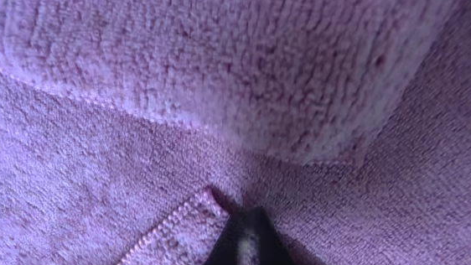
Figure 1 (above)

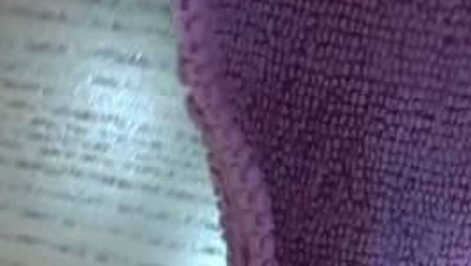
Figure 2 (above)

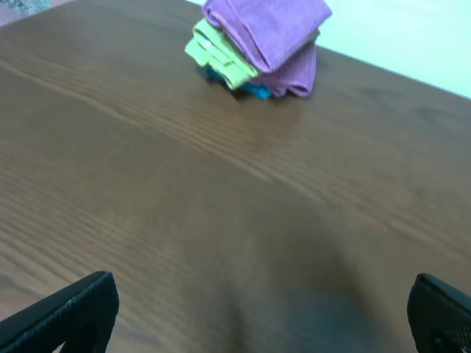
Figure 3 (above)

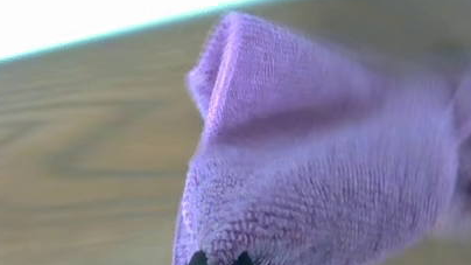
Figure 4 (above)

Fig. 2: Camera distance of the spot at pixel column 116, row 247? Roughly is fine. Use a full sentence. From the lens, the spot at pixel column 116, row 247 is about 112 mm away.
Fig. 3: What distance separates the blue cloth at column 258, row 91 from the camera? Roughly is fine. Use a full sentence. The picture puts the blue cloth at column 258, row 91 at a depth of 428 mm.
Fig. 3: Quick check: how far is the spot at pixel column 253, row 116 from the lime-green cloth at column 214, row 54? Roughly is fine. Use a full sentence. Taking depth into account, the spot at pixel column 253, row 116 and the lime-green cloth at column 214, row 54 are 88 mm apart.
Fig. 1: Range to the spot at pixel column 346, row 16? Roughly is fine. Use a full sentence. The distance from the camera to the spot at pixel column 346, row 16 is 71 mm.
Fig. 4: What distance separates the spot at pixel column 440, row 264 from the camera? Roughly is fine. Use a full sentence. The spot at pixel column 440, row 264 appears at a camera distance of 242 mm.
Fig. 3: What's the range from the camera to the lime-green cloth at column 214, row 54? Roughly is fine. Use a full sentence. The camera depth at the lime-green cloth at column 214, row 54 is 387 mm.
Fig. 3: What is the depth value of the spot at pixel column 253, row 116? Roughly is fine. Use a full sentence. The picture puts the spot at pixel column 253, row 116 at a depth of 408 mm.
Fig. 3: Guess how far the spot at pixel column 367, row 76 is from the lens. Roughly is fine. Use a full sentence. From where the picture was taken, the spot at pixel column 367, row 76 is about 510 mm away.
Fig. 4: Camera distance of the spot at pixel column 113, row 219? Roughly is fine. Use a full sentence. The z-distance from the camera to the spot at pixel column 113, row 219 is 287 mm.
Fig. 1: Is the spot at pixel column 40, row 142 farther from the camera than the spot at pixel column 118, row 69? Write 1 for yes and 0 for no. 1
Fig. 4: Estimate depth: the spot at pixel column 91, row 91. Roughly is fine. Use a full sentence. The camera sees the spot at pixel column 91, row 91 at a depth of 317 mm.
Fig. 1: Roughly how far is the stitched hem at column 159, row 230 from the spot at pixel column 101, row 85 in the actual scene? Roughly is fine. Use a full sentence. A string stretched from the stitched hem at column 159, row 230 to the spot at pixel column 101, row 85 would measure 60 mm.
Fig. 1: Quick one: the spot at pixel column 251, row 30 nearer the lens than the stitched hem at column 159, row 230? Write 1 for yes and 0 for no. 1
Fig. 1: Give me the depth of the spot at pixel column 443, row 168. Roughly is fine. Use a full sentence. Looking through the camera, the spot at pixel column 443, row 168 is about 93 mm away.
